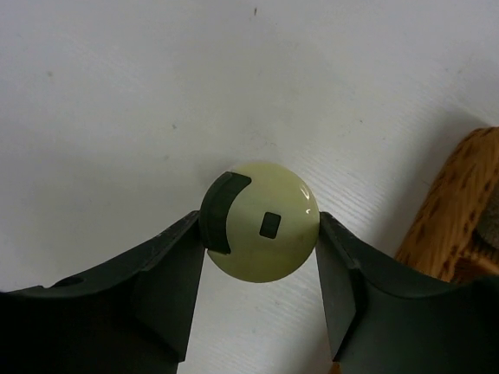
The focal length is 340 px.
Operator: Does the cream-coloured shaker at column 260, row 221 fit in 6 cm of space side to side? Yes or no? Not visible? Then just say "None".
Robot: Yes.
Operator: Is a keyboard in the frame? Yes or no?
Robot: No.
